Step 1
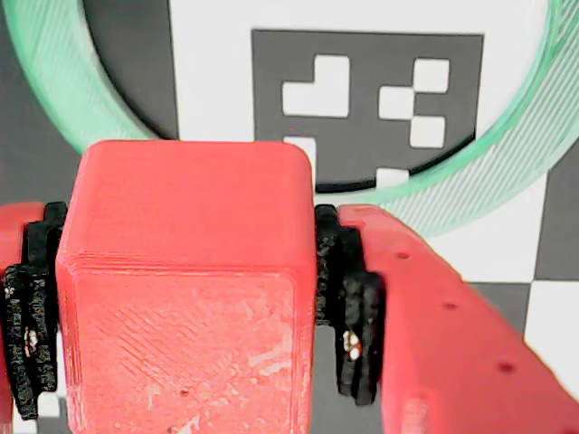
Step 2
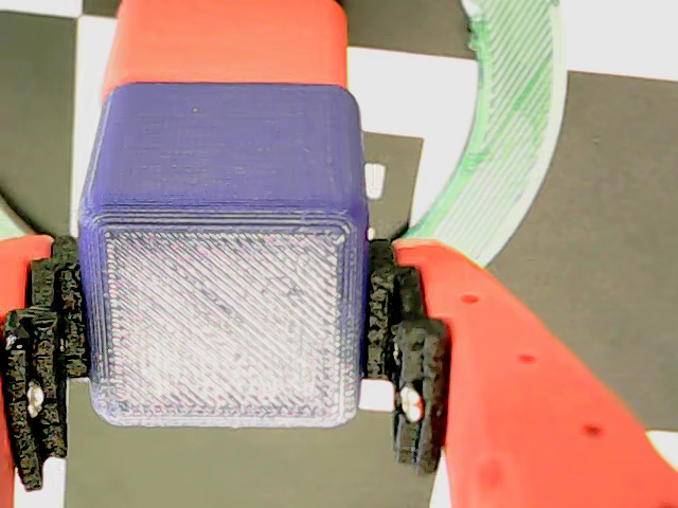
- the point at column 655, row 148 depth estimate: 7.5 cm
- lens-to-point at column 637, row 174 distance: 7.6 cm
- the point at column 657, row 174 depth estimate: 7.7 cm
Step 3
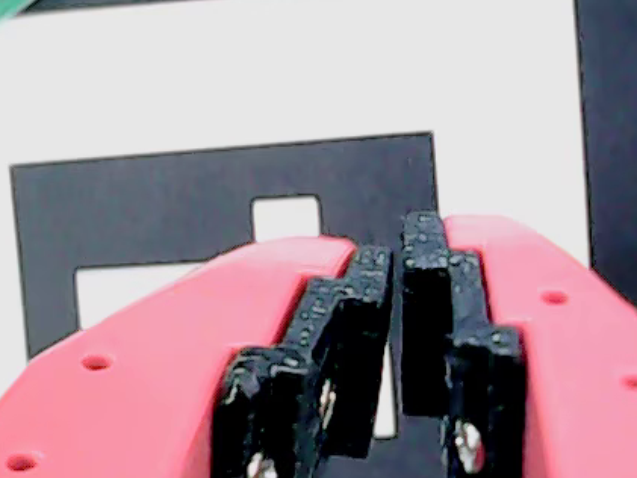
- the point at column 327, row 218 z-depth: 16.4 cm
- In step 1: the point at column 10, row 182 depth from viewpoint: 24.3 cm
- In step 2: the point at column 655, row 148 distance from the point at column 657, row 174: 0.3 cm
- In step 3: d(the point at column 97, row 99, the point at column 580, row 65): 8.0 cm
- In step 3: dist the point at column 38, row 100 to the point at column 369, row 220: 6.0 cm
